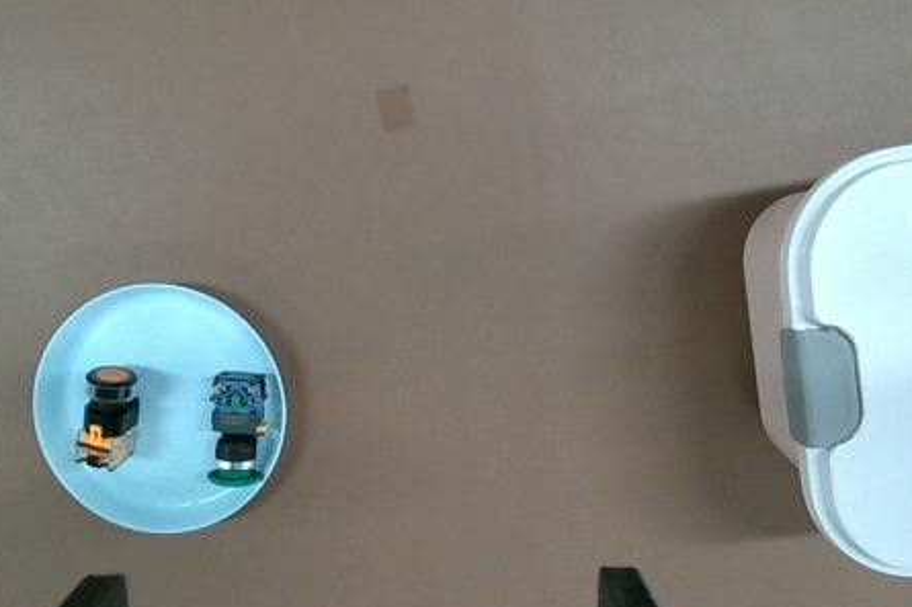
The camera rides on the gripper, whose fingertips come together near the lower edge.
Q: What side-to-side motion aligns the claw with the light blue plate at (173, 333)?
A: left: 169 mm
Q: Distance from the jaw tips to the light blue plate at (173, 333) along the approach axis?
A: roughly 415 mm
